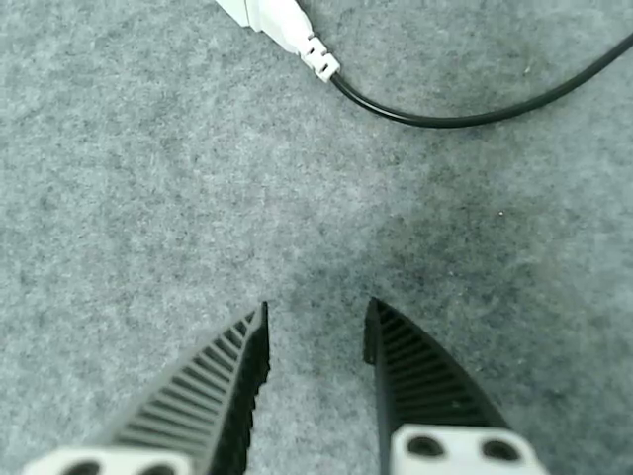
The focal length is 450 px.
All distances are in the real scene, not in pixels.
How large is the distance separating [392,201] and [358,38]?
0.05 meters

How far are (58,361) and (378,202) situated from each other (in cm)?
11.8

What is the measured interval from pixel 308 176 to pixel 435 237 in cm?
4.4

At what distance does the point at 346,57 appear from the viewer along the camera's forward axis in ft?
0.46

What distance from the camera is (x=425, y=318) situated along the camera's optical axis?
0.14 m

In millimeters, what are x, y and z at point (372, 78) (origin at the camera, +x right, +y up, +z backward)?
(20, 48, -138)

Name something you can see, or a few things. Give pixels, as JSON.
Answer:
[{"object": "loose white plug", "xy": [273, 17]}]

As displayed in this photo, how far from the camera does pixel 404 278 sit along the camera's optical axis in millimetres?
141

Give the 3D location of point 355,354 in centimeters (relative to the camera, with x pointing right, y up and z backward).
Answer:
(1.5, -3.8, -14.3)

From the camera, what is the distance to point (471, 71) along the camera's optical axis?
0.448 ft

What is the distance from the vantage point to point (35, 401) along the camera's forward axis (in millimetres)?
152

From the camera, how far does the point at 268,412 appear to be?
0.477ft

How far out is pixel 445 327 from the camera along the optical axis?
0.14 meters

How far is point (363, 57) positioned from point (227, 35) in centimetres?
4.4

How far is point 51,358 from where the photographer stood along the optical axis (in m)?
0.15
